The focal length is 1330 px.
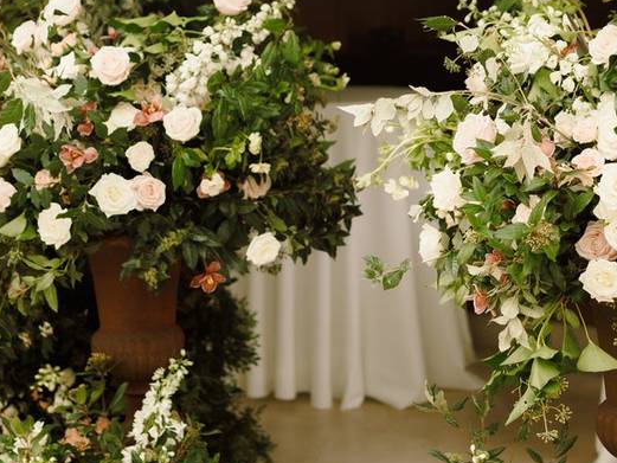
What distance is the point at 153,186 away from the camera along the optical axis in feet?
8.52

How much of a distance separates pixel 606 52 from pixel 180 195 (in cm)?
112

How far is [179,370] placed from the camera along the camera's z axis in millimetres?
2642

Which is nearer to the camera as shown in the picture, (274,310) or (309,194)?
(309,194)

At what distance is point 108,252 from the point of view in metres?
2.93

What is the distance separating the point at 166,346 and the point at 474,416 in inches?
61.7

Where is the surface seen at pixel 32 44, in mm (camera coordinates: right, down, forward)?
(-554, -377, 2733)

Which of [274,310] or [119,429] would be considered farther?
[274,310]

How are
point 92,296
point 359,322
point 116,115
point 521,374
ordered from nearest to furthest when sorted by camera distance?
1. point 521,374
2. point 116,115
3. point 92,296
4. point 359,322

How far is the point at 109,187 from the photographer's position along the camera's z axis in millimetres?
2580

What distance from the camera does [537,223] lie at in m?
1.89

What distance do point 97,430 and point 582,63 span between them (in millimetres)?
1364

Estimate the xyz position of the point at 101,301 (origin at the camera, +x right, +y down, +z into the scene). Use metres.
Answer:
(-0.46, 0.16, 3.02)

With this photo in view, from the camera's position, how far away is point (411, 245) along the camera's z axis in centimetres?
435

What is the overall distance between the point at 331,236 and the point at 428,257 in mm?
837

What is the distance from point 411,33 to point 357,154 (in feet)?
9.23

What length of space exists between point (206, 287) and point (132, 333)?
0.33 m

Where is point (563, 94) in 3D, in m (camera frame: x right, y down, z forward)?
(0.38, -0.21, 1.99)

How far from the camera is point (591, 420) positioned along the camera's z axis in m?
4.20

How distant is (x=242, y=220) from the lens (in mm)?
2747

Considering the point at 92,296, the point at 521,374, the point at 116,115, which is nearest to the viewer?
the point at 521,374

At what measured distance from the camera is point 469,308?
521 centimetres

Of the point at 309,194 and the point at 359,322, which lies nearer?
the point at 309,194
